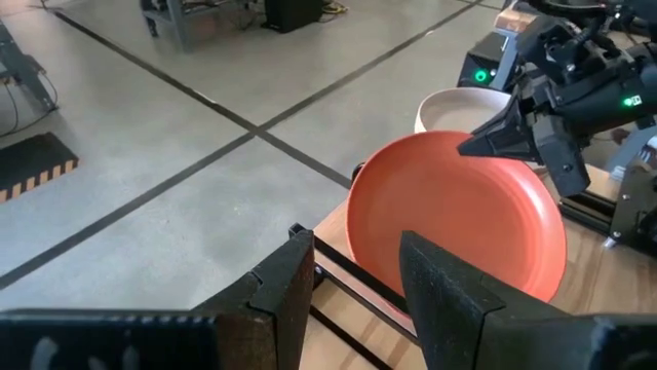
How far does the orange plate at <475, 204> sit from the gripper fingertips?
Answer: Approx. 11.2 in
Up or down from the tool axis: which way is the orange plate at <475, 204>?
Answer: Down
